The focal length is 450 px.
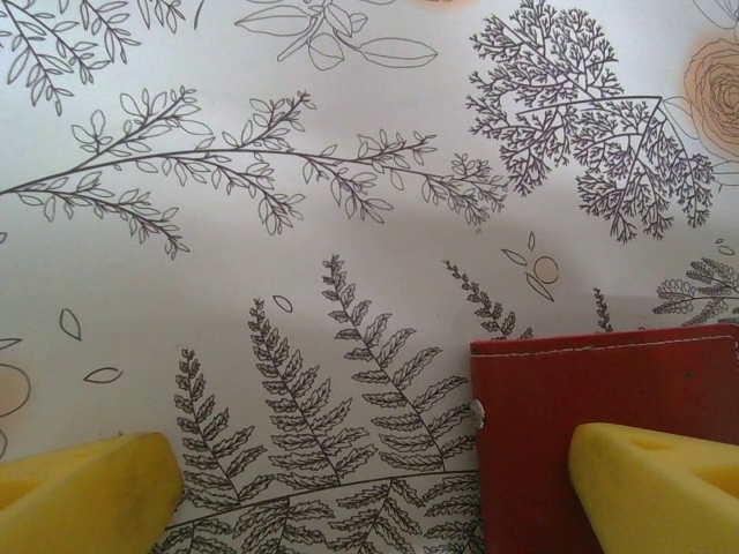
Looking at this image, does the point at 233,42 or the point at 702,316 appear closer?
the point at 233,42

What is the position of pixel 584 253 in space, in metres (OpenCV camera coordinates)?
(0.057, -0.007, 0.121)

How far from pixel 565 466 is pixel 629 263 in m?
0.06

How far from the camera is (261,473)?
0.10 metres

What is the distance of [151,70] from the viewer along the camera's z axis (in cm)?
10.0

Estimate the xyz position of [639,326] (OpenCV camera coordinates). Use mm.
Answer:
(73, 13, 122)

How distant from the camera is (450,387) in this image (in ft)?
0.35

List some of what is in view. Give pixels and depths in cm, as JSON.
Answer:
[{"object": "small metal stud", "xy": [477, 412], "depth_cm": 9.8}]

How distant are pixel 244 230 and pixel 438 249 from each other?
46 millimetres

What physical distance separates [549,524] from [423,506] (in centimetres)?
2.8

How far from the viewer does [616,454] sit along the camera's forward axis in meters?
0.08

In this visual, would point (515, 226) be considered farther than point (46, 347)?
Yes

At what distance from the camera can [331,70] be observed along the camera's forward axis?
0.362ft

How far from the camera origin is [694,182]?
133 millimetres

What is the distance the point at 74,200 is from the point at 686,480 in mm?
122

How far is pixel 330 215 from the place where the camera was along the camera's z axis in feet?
0.35

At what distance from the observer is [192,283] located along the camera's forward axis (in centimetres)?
9.7
